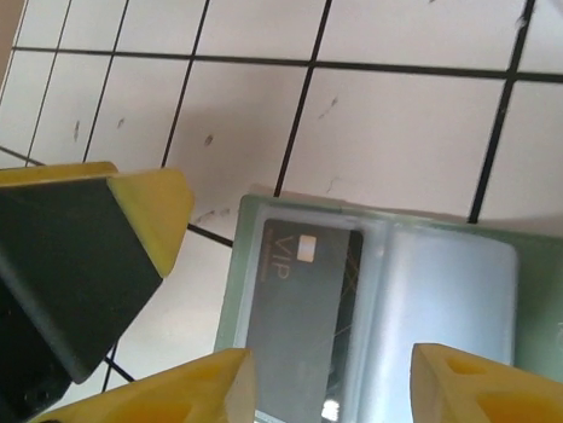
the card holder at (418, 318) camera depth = 183 millimetres
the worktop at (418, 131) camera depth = 194 millimetres
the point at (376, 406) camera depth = 182 millimetres
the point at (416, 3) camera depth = 202 millimetres
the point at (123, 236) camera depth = 142 millimetres
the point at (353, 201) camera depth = 211 millimetres
